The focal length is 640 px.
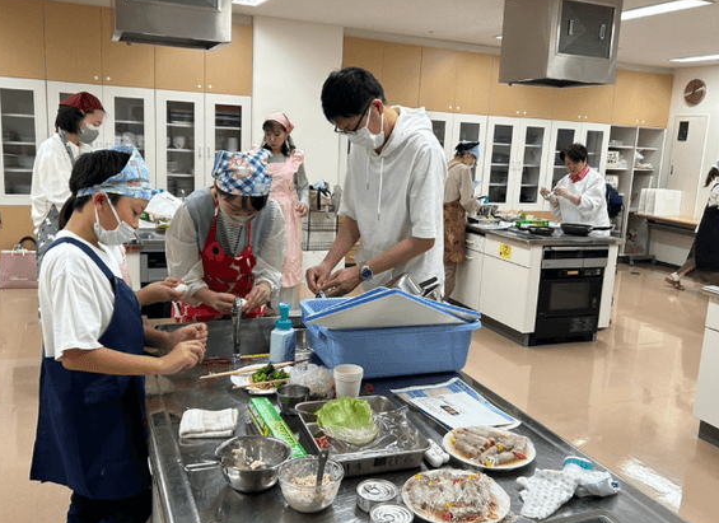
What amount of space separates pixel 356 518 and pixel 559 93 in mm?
8063

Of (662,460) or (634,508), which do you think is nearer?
(634,508)

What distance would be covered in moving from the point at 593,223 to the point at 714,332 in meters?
2.26

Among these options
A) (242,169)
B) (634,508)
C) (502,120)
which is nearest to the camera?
(634,508)

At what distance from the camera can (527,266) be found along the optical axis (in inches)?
195

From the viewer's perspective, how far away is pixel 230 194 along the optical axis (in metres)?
2.23

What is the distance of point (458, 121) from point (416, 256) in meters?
5.84

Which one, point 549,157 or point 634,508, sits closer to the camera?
point 634,508

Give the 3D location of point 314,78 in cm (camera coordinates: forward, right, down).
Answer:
(709, -49, -202)

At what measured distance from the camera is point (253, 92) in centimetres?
694

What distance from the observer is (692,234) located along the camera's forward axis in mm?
8158

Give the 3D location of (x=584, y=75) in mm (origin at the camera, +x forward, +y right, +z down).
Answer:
(4461, 1600, -1320)

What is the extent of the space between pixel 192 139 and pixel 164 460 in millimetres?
5917

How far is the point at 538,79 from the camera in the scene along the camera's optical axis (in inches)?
180

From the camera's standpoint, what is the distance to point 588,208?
212 inches

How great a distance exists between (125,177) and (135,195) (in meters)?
0.05

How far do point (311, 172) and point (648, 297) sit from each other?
13.2ft

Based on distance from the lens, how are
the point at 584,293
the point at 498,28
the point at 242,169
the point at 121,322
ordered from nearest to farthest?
the point at 121,322 < the point at 242,169 < the point at 584,293 < the point at 498,28

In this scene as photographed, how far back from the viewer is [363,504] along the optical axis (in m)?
1.21

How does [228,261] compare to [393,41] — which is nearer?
[228,261]

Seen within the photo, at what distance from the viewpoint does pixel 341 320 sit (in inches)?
67.5

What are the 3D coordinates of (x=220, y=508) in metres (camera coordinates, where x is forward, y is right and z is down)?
(1.22, -0.26, 0.47)

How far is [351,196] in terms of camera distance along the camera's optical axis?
2583mm
